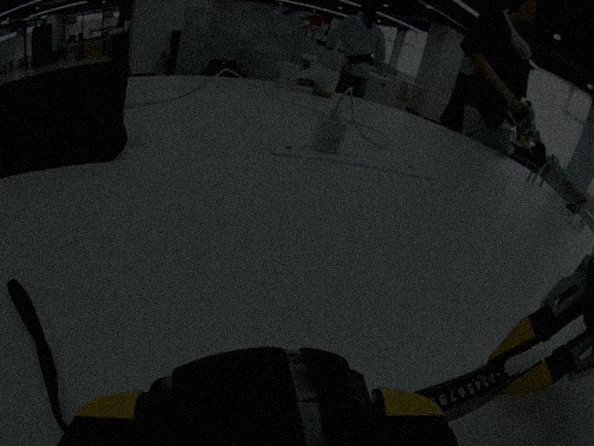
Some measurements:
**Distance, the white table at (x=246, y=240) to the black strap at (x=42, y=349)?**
19cm.

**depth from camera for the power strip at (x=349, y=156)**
46cm.

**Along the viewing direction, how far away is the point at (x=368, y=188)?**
39cm.

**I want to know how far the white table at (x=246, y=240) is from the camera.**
25cm.

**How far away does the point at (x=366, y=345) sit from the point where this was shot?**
19cm.

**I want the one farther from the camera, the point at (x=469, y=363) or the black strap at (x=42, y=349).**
The point at (x=469, y=363).

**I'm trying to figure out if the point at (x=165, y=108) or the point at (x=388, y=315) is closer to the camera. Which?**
The point at (x=388, y=315).

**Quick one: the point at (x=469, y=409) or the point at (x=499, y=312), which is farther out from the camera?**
The point at (x=499, y=312).

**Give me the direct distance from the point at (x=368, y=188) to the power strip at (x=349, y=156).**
9cm.

